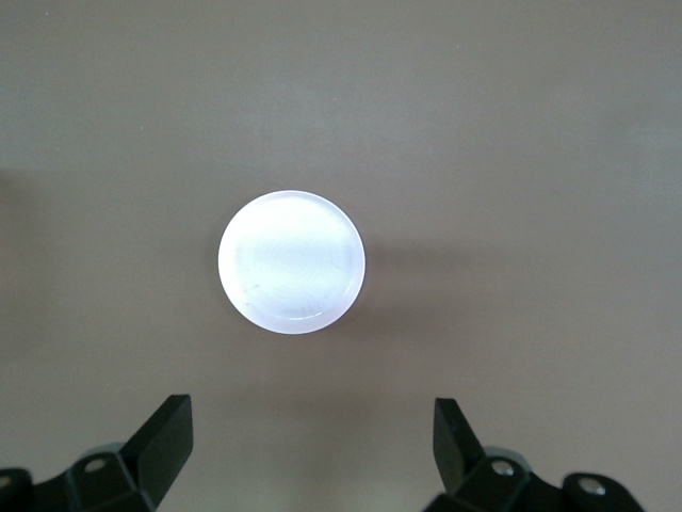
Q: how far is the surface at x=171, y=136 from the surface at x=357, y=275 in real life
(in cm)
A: 29.0
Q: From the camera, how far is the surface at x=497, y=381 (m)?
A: 0.569
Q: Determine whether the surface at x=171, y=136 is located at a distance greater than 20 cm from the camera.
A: yes
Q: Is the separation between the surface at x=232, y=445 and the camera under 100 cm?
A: yes
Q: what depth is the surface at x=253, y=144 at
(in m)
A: 0.510
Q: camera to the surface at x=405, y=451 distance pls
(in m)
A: 0.588
